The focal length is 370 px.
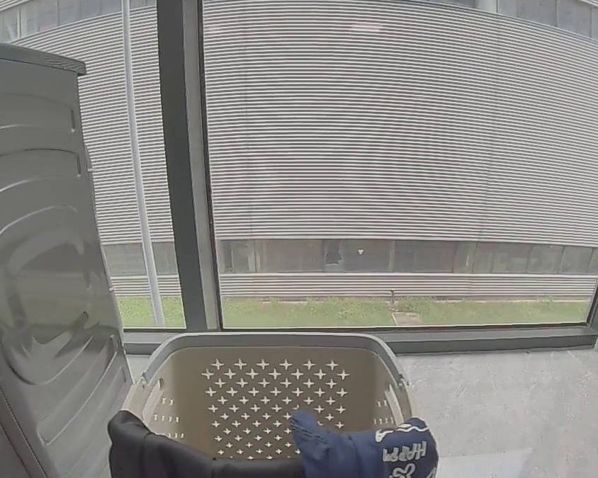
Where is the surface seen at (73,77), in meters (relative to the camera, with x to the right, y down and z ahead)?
(-0.404, -0.310, 0.597)

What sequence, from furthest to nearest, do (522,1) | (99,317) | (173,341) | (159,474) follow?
1. (522,1)
2. (99,317)
3. (173,341)
4. (159,474)

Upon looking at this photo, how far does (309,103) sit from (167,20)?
16.90 inches

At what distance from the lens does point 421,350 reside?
1152 millimetres

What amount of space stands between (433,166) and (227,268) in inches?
27.73

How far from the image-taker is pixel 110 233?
43.18 inches

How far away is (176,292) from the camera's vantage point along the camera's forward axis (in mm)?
1156

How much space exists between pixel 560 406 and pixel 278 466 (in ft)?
3.101

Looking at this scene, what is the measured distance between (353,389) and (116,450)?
15.87 inches

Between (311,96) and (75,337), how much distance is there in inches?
33.10

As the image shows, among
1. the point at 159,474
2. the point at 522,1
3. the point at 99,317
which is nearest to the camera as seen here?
the point at 159,474

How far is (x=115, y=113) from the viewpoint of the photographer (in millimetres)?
995

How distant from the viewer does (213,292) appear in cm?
111.1

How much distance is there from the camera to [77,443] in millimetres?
525

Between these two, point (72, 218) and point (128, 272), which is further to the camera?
point (128, 272)

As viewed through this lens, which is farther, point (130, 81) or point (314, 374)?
point (130, 81)

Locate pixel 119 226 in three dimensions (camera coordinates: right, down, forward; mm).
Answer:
(-557, -53, 1089)

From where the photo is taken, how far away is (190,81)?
35.46 inches

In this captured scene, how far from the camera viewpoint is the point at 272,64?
39.32 inches

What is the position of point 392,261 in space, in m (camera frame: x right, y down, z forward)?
(0.299, 0.068, 1.164)

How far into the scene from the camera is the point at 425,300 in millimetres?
1203

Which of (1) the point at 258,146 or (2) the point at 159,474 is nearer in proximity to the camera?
(2) the point at 159,474

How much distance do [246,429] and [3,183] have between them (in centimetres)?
58.9
